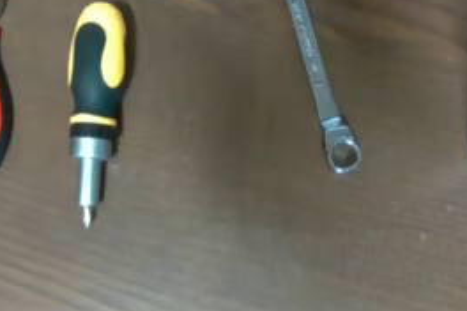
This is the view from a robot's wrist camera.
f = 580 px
If a pointer landed on the yellow-and-black screwdriver near (98, 62) when it was meant for the slim metal wrench near (340, 147), which direction would correct it, right or left?
(A) right
(B) left
Answer:
(A)
Numbering them 1 and 2 from the left in this photo, which gets number 1, the yellow-and-black screwdriver near (98, 62) or the slim metal wrench near (340, 147)?
(A) the yellow-and-black screwdriver
(B) the slim metal wrench
Answer:
(A)
